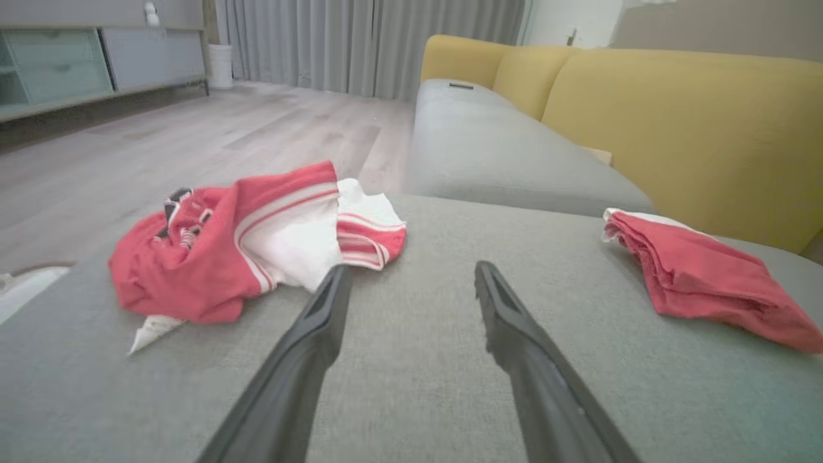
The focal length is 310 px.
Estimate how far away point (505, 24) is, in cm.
326.1
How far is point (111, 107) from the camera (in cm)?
201.2
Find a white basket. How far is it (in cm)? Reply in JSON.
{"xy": [221, 81], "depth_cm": 287.9}
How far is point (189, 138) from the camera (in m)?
1.694
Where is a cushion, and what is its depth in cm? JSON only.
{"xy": [490, 158], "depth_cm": 75.4}
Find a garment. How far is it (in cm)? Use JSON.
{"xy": [255, 235], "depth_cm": 27.6}
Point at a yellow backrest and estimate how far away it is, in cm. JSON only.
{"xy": [704, 119], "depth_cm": 68.9}
